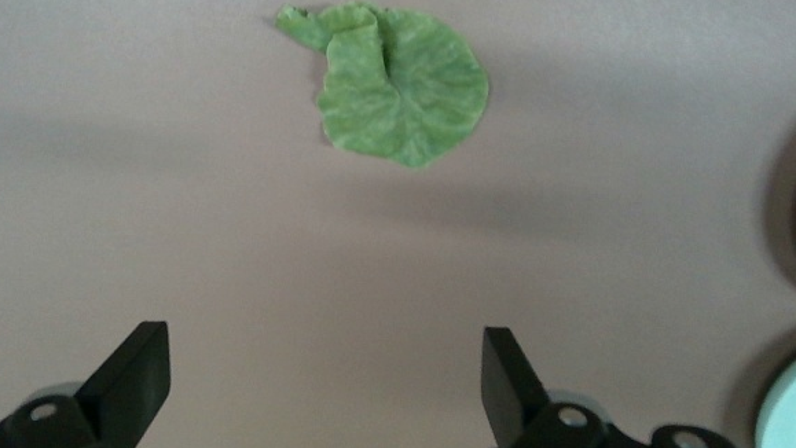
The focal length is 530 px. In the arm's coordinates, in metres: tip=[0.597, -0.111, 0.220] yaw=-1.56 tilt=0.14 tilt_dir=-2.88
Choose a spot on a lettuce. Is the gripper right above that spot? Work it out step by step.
Lettuce: pixel (403, 96)
Going straight down, the gripper lands at: (335, 169)
Offset right in the picture ≈ 0.049 m
Offset up in the picture ≈ 0.051 m
Picture right, in the arm's axes = (cos(yaw), sin(yaw)) = (cos(-1.56), sin(-1.56)) = (0.011, -1.000)
Picture up, in the arm's axes = (-sin(yaw), cos(yaw)) = (1.000, 0.011)
Move = offset right * picture right + offset up * picture up = 0.049 * (0.011, -1.000) + 0.051 * (1.000, 0.011) = (0.052, -0.048) m
New position = tip + move = (0.597, -0.111) + (0.052, -0.048) = (0.649, -0.159) m
Distance to move = sqrt(0.052^2 + (-0.048)^2) = 0.071 m
Lined up (within 0.02 m)? 0.071 >= 0.02, so no
